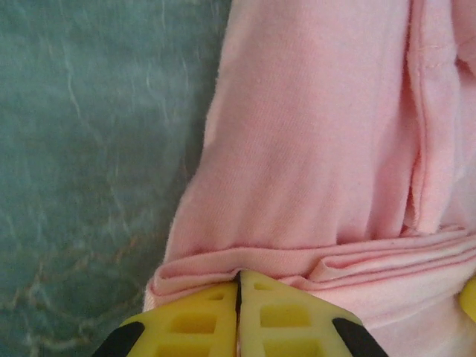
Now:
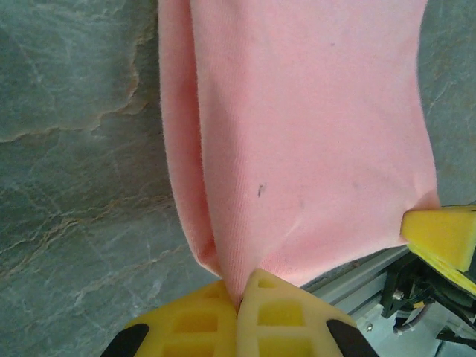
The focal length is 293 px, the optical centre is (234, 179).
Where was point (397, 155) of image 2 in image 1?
out of view
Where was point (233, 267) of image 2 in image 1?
moved
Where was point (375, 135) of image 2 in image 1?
out of view
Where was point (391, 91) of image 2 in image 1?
out of view
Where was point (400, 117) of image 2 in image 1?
out of view
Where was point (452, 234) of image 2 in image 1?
out of view
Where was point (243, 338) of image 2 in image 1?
on the gripper
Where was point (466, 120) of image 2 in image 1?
out of view
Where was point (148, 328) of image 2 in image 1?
on the gripper
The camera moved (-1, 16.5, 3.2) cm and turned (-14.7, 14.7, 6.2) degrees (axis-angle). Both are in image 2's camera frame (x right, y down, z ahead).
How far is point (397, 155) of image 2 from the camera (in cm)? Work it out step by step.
In image 1: out of view, so can't triangulate
Depth ≈ 20.7 cm
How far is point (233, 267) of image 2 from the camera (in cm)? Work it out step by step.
In image 1: it moved, so can't triangulate
Depth ≈ 9.0 cm
